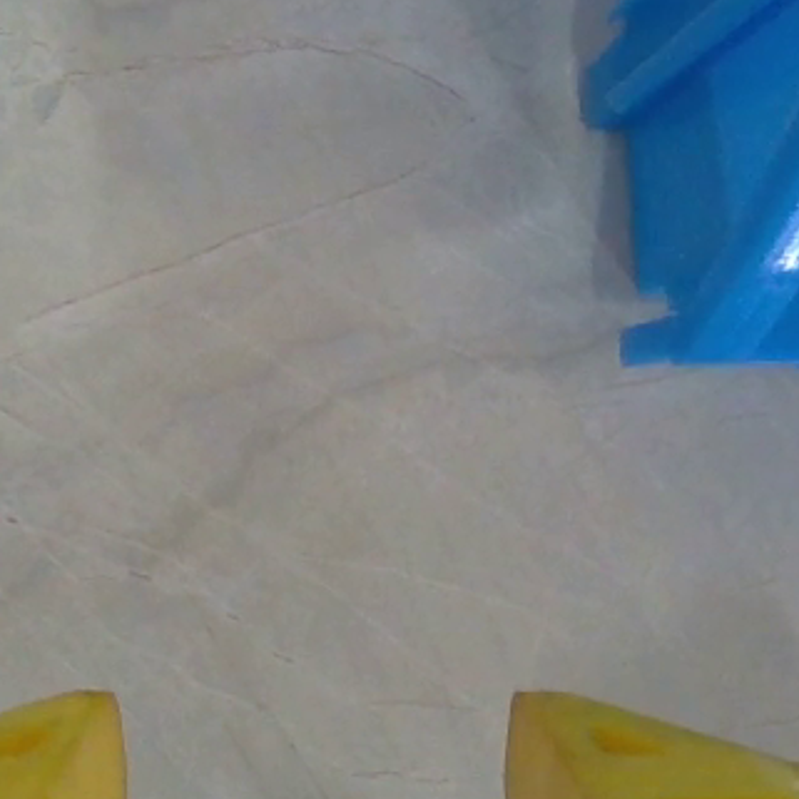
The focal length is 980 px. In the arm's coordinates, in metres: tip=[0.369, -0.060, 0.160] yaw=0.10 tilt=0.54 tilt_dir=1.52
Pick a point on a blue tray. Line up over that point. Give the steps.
Blue tray: pixel (765, 98)
Where the gripper would land: (258, 574)
Error right in the image ~ 0.082 m
Error up in the image ~ 0.086 m
Image right, in the arm's axes = (cos(yaw), sin(yaw)) = (cos(0.10), sin(0.10)) = (0.995, 0.100)
Image up, in the arm's axes = (-sin(yaw), cos(yaw)) = (-0.100, 0.995)
Move = error right * image right + error up * image up = 0.082 * (0.995, 0.100) + 0.086 * (-0.100, 0.995) = (0.073, 0.094) m
Goal = tip + move = (0.369, -0.060) + (0.073, 0.094) = (0.442, 0.034) m
Distance to move = sqrt(0.073**2 + 0.094**2) = 0.119 m
Lined up to begin with (within 0.02 m)? 0.119 >= 0.02, so no
